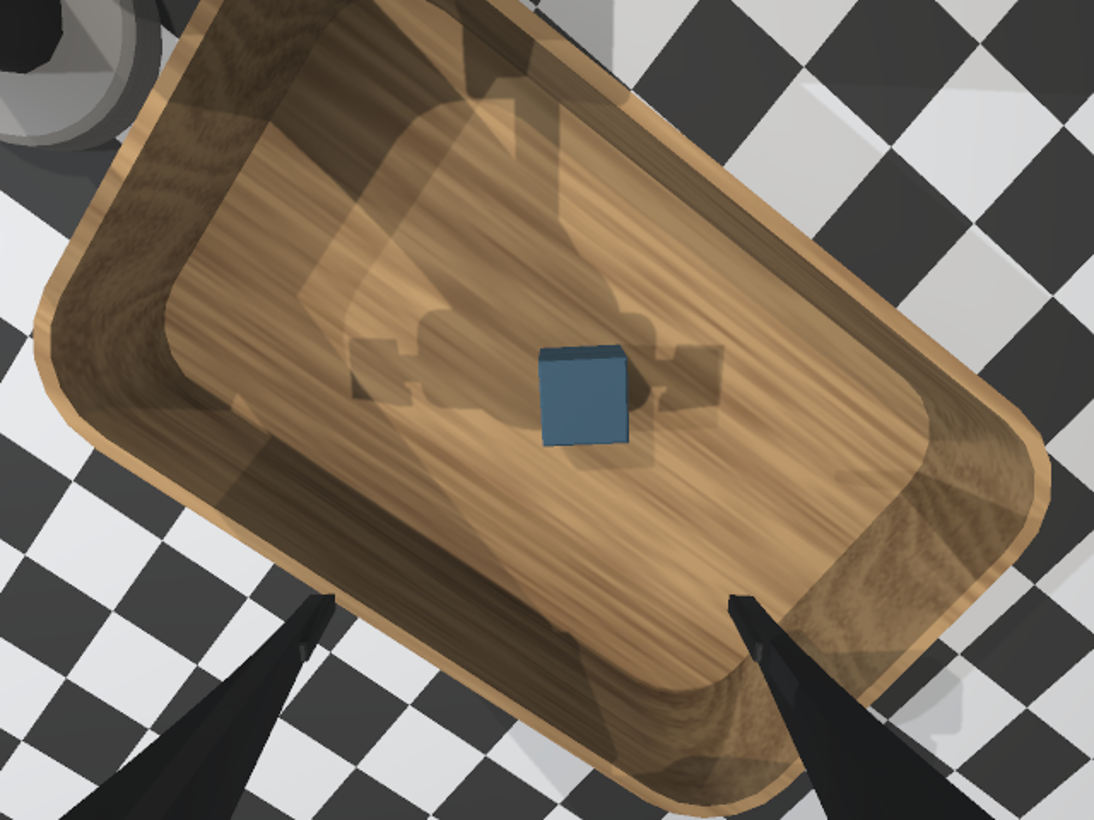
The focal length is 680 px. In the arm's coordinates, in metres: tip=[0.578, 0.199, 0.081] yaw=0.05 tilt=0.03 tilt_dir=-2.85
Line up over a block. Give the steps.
Block: pixel (583, 395)
Spot straight below the gripper: (543, 440)
Gap right in the picture ~ 0.015 m
Gap up in the picture ~ 0.029 m
Picture right, in the arm's axes = (cos(yaw), sin(yaw)) = (cos(0.05), sin(0.05)) = (0.999, 0.050)
Picture up, in the arm's axes = (-sin(yaw), cos(yaw)) = (-0.050, 0.999)
Move = gap right * picture right + gap up * picture up = 0.015 * (0.999, 0.050) + 0.029 * (-0.050, 0.999) = (0.014, 0.030) m
Target = tip + move = (0.578, 0.199) + (0.014, 0.030) = (0.592, 0.229) m
Distance to move = sqrt(0.014**2 + 0.030**2) = 0.033 m
Already lined up (within 0.02 m)? 0.033 >= 0.02, so no
